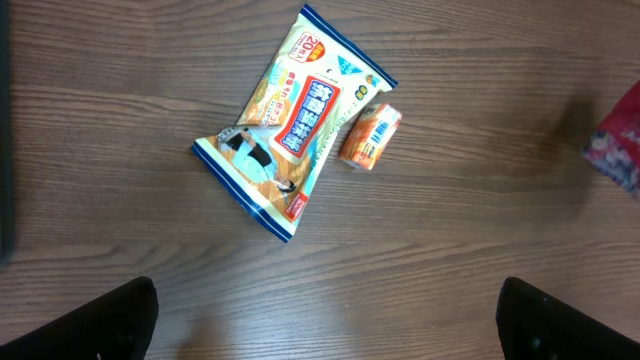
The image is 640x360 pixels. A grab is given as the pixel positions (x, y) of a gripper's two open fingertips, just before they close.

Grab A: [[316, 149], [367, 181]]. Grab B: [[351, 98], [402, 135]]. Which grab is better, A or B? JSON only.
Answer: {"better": "B", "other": "slips"}

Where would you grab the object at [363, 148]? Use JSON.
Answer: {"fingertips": [[339, 128], [388, 148]]}

